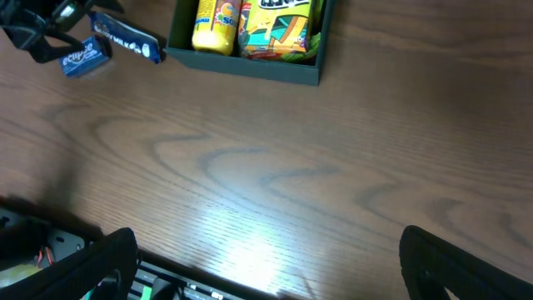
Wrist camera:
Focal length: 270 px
- With pixel x growing to the right, is the gripper's x-coordinate larger or smaller than the blue gum packet at pixel (x=128, y=37)'s in the camera image?
- Larger.
- Swinging the camera to the left, is the blue gum packet at pixel (x=128, y=37) lost from view earlier or later than the middle of the current shot?
- Later.
